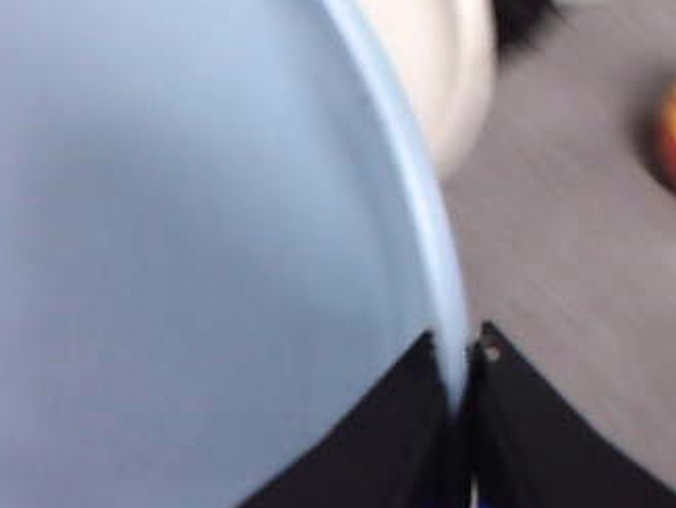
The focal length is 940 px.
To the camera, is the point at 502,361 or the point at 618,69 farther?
the point at 618,69

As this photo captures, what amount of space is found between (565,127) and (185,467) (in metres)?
0.372

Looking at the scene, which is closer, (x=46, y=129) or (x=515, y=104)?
(x=46, y=129)

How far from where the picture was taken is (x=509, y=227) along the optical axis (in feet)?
1.599

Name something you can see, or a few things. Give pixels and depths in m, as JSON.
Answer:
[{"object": "blue plate", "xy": [73, 206], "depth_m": 0.183}]

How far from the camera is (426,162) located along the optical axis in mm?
115

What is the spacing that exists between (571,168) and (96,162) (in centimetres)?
35.9

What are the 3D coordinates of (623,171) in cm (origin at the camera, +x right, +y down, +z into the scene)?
(15.2, -4.4, 49.0)

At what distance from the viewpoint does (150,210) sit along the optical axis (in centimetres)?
17.2

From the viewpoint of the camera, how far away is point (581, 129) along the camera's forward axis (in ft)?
1.642

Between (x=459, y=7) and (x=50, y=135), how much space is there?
8.78 inches

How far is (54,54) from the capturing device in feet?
0.582

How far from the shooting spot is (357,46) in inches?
4.54

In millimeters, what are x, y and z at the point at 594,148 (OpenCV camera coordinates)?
(138, -57, 496)

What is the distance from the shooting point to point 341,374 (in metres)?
0.152

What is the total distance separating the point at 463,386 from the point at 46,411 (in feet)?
0.345

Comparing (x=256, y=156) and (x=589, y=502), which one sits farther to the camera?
(x=256, y=156)

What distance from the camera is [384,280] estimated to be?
0.464 ft
